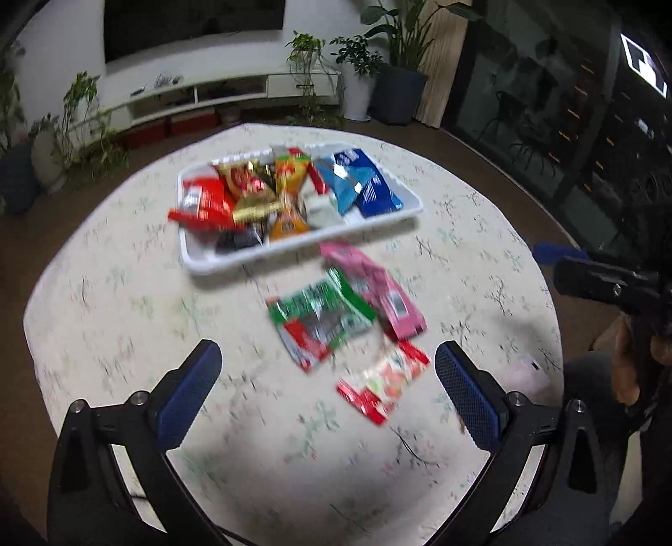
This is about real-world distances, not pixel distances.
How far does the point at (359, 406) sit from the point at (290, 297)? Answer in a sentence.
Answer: The point at (290, 297) and the point at (359, 406) sit about 11.5 centimeters from each other.
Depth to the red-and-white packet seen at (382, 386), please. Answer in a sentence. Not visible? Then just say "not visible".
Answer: From the lens, the red-and-white packet seen at (382, 386) is about 20.6 centimeters away.
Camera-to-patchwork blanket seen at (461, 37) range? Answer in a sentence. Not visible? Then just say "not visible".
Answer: not visible
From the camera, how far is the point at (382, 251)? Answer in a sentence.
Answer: The range from the camera to the point at (382, 251) is 31.2 centimeters.
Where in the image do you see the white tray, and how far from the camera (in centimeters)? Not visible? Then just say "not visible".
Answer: (292, 245), 25.9 centimeters
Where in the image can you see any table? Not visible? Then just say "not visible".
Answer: (125, 294)
